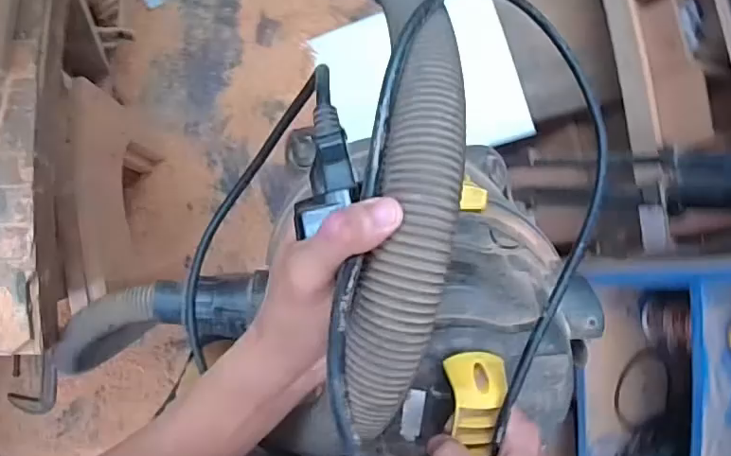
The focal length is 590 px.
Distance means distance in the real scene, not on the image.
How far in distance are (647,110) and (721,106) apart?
0.137 metres

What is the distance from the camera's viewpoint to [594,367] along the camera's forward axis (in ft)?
2.705

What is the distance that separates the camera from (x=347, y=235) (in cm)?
26.3

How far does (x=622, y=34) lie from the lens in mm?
956

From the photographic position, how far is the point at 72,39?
0.955m

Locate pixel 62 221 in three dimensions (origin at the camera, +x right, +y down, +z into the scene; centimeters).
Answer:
(-45.9, -0.1, 80.4)

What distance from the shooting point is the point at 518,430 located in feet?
1.252

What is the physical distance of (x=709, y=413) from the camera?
602 mm

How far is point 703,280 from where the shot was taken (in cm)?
60.4

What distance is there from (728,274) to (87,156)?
36.14 inches

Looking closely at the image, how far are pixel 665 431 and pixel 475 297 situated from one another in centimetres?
66.7

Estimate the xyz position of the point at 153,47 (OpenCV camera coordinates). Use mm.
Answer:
(-517, -429, 1305)

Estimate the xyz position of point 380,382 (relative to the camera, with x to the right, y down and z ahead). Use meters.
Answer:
(0.007, 0.079, 0.291)

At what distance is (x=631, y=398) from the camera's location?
2.767 feet

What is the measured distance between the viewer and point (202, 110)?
1367 mm
